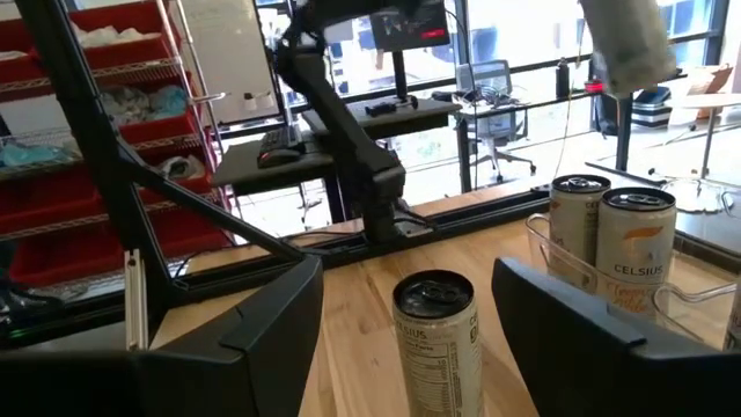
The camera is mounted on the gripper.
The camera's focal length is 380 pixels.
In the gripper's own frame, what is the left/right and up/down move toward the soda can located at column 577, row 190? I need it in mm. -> 185 millimetres right and 58 millimetres down.
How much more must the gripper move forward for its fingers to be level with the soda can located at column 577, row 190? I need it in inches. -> 10.1 inches.
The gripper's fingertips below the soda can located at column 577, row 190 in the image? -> Yes.
